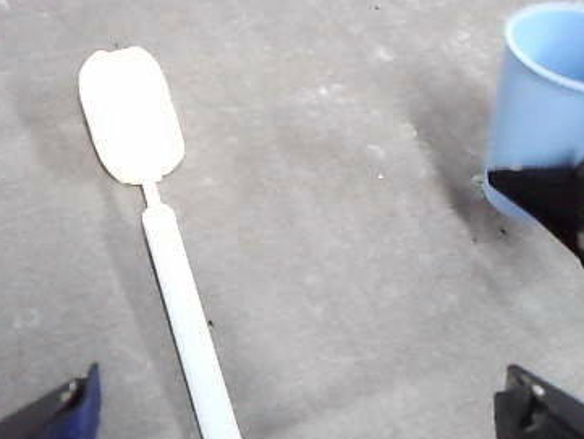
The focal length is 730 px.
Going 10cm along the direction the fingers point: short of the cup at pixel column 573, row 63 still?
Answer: Yep.
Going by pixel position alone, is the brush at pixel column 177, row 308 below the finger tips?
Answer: Nope.
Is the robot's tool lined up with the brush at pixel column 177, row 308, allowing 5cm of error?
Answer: Nope.
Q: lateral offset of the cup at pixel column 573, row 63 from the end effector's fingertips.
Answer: Right: 15.5cm.
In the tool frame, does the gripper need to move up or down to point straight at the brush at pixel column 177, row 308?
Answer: Down.
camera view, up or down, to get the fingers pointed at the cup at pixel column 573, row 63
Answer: Up.
